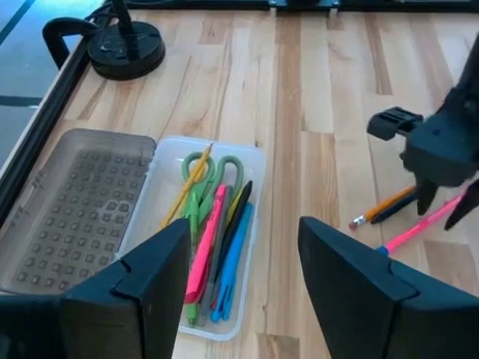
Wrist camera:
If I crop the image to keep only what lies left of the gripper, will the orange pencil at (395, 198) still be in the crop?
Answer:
No
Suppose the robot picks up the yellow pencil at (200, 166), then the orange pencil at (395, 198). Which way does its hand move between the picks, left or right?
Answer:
Right
